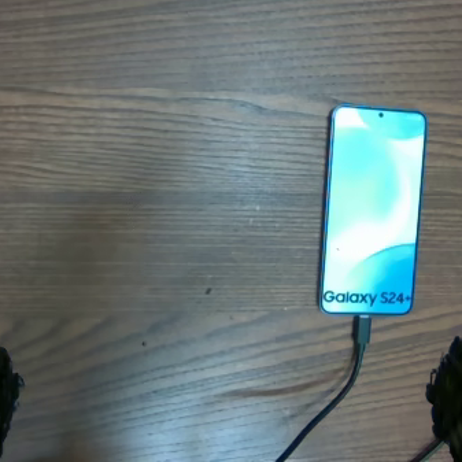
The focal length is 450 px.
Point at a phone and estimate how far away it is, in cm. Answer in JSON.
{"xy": [374, 210], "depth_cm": 33.9}
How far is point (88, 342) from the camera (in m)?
0.325
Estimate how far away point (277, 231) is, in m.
0.338
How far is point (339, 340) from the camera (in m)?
0.351
